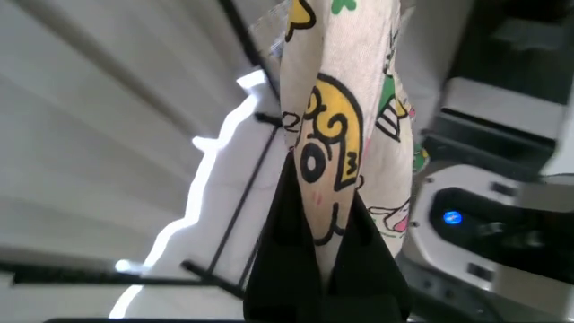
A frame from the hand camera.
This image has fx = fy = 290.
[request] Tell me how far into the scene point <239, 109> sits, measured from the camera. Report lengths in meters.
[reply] From the look of it, point <239, 109> is 1.43 m from the camera.
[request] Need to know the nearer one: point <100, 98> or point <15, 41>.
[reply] In the comparison between point <100, 98> and point <15, 41>, the closer to the camera is point <15, 41>.
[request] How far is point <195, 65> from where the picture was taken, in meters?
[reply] In camera coordinates, point <195, 65> has a depth of 1.14 m.
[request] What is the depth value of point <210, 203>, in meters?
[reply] The estimated depth of point <210, 203> from the camera is 1.27 m.
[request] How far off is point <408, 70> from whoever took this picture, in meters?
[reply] Measured from the camera, point <408, 70> is 1.29 m away.
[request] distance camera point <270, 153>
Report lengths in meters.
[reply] The range from the camera to point <270, 153> is 1.30 m.
